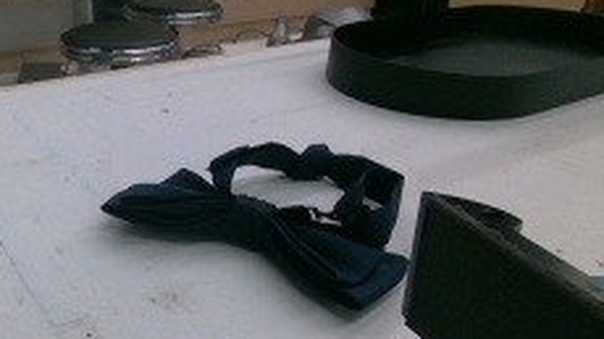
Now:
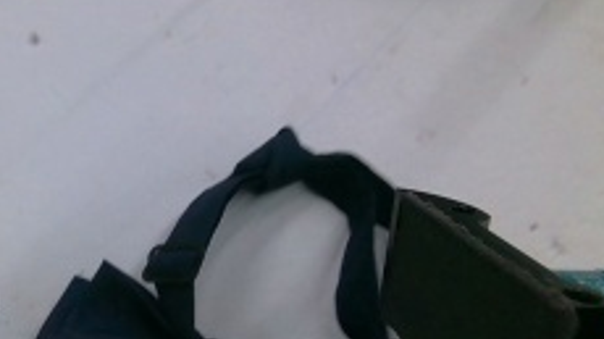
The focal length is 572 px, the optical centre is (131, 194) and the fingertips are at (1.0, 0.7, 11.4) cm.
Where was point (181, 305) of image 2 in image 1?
[223, 175]
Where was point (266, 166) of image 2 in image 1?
[299, 157]
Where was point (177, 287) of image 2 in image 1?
[223, 168]
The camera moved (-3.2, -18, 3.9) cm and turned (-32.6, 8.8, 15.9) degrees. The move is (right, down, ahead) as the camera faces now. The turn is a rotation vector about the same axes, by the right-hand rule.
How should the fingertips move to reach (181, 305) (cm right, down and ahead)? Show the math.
Same point in image 1: (223, 175)
Lens distortion: small
Corrected for the turn = (223, 175) rotated by (32.6, -8.8, -15.9) degrees = (80, -211)
Parallax in y = -211 - 305 = -516 px
Pixels from centre = -211 - 194 = -405 px
Depth = (focal length · move down - pixels from centre · move ahead) / parallax = (572 · (-18) - (-405) · 3.9) / (-516) = (-10296 - (-1579.5)) / (-516) = -8716.5 / (-516) = 16.9 cm
Right of the camera = (x - centre x) · depth / focal length = (181 - 131) · 16.9 / 572 = 1.5 cm
Down from the camera = (y - centre y) · depth / focal length = (305 - 194) · 16.9 / 572 = 3.3 cm
Offset = (right, down, depth) - fingertips = (1.5, 3.3, 16.9) - (1.0, 0.7, 11.4) = (0.5, 2.6, 5.5) cm
Between the fingers? no
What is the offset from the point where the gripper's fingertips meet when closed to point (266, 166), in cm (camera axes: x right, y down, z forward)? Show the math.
Same point in image 1: (299, 157)
Lens distortion: small
Corrected for the turn = (299, 157) rotated by (32.6, -8.8, -15.9) degrees = (163, -261)
Parallax in y = -261 - 166 = -427 px
Pixels from centre = -261 - 194 = -455 px
Depth = (focal length · move down - pixels from centre · move ahead) / parallax = (572 · (-18) - (-455) · 3.9) / (-427) = (-10296 - (-1774.5)) / (-427) = -8521.5 / (-427) = 20.0 cm
Right of the camera = (x - centre x) · depth / focal length = (266 - 131) · 20.0 / 572 = 4.7 cm
Down from the camera = (y - centre y) · depth / focal length = (166 - 194) · 20.0 / 572 = -1.0 cm
Offset = (right, down, depth) - fingertips = (4.7, -1.0, 20.0) - (1.0, 0.7, 11.4) = (3.7, -1.7, 8.6) cm
Between the fingers? no
